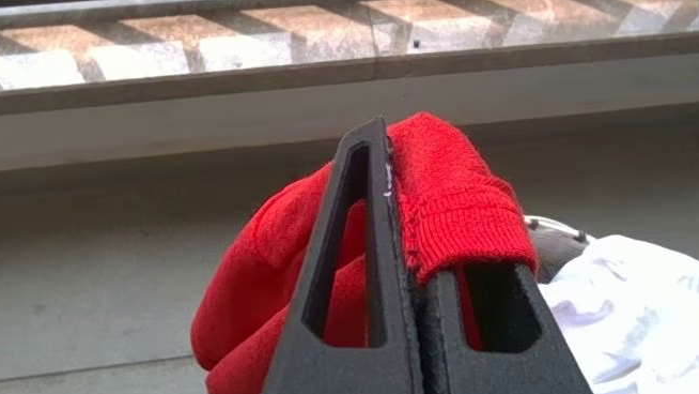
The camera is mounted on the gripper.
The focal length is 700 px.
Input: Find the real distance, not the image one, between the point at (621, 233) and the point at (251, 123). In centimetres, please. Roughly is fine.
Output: 54 cm
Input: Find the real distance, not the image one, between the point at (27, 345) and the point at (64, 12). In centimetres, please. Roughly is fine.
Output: 39 cm
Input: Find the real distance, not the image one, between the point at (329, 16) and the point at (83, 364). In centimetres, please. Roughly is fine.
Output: 50 cm
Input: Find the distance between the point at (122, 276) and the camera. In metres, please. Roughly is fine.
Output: 0.87 m
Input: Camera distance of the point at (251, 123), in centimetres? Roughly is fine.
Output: 86 cm
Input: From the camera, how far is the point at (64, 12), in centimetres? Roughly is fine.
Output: 75 cm
